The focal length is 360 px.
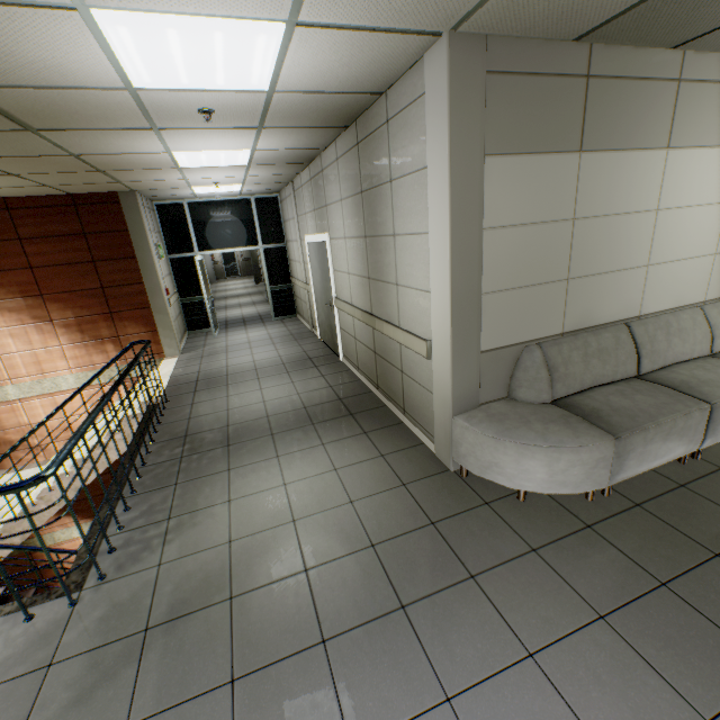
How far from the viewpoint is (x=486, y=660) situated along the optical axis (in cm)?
189

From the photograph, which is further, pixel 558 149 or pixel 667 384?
pixel 667 384

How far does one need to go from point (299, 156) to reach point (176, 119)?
2.33m

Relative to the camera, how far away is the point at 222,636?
213 cm

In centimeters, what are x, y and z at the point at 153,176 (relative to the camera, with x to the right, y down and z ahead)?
(-325, -289, 566)

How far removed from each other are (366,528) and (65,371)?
7.55 meters

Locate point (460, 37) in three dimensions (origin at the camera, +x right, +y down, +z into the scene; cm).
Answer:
(64, -205, 229)

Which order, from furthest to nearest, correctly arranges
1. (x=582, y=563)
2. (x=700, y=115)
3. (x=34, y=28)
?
(x=700, y=115) → (x=582, y=563) → (x=34, y=28)

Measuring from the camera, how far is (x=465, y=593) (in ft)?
7.36

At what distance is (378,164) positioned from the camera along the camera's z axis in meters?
3.59

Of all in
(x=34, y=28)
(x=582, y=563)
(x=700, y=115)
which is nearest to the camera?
(x=34, y=28)

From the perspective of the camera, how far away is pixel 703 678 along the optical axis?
173cm

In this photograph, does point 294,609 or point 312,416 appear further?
point 312,416

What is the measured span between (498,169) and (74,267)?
7.68 meters

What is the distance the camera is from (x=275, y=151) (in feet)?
15.9

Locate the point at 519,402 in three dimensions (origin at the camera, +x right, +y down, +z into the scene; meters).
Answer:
(1.41, 0.37, 3.19)

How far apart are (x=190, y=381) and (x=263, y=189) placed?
4.89m

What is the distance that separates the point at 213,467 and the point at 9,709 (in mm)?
2034

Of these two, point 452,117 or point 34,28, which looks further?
point 452,117

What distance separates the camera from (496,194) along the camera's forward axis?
107 inches

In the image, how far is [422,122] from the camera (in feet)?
9.00

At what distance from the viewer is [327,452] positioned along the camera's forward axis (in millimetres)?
3826

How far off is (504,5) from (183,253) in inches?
348
